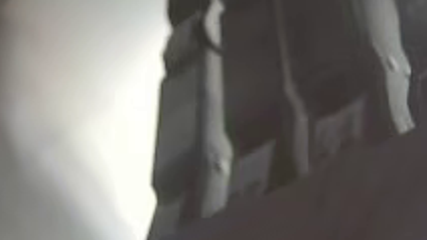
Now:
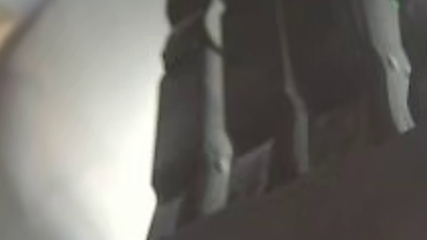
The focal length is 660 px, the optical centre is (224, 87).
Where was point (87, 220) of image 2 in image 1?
[85, 172]
